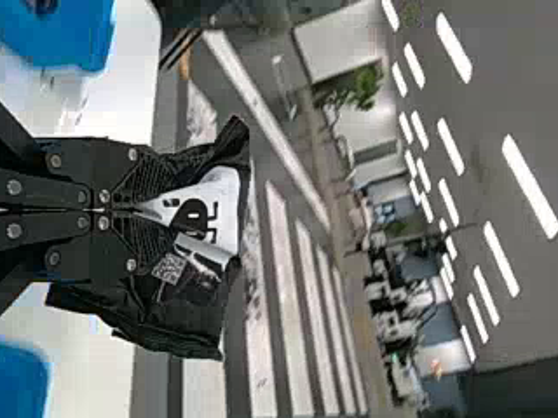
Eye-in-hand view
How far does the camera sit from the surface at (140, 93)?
2.2 ft.

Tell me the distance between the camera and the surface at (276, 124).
17.8 ft.

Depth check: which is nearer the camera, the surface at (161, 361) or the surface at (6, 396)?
The surface at (6, 396).

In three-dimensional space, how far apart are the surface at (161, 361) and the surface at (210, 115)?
6.5 ft.

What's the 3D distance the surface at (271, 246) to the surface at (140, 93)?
9.8 ft.

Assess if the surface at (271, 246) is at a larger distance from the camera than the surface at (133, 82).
Yes.

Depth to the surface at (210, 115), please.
10.1 ft.

